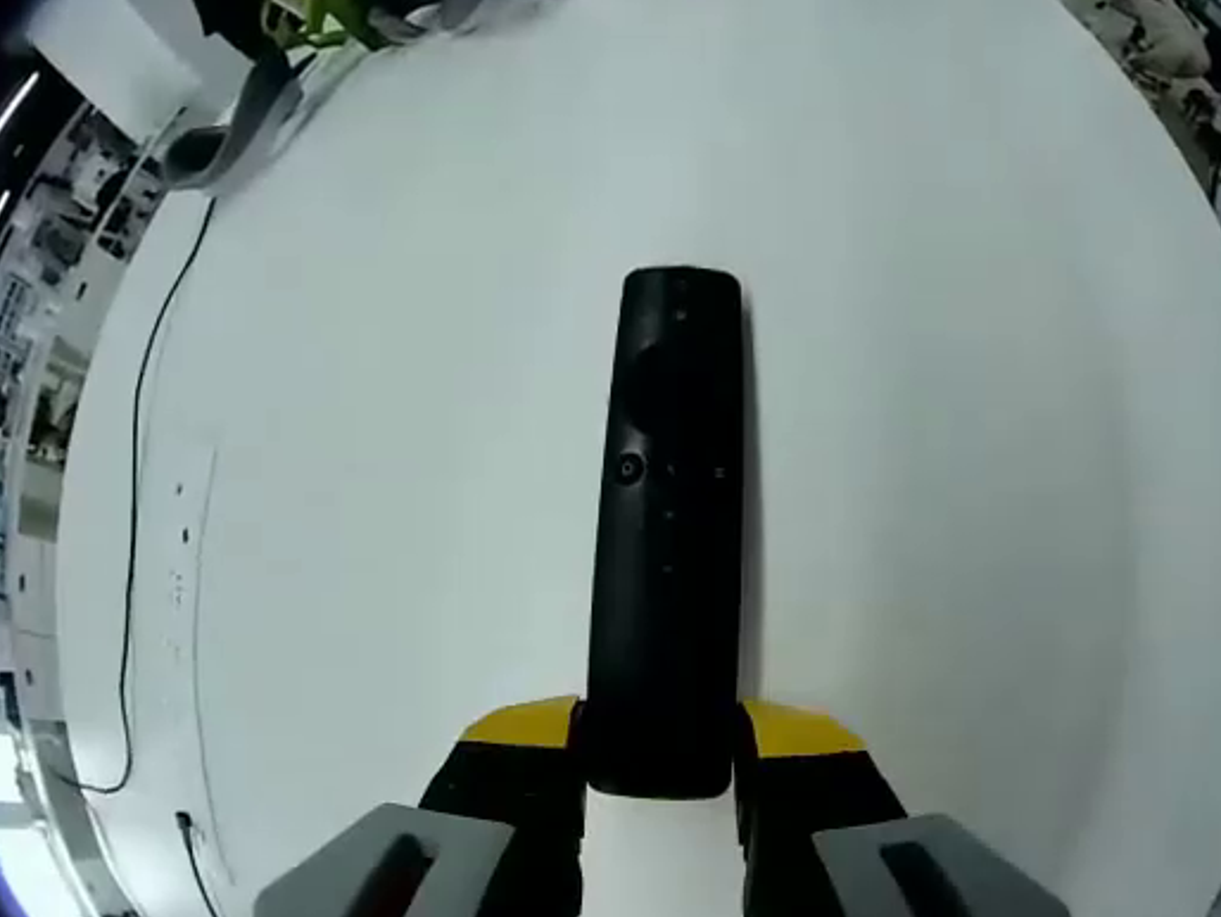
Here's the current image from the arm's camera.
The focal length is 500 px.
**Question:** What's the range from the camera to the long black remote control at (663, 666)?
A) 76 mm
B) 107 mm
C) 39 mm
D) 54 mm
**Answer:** B)

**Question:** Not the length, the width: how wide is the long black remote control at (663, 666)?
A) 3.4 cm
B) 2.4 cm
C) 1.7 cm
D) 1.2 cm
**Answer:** A)

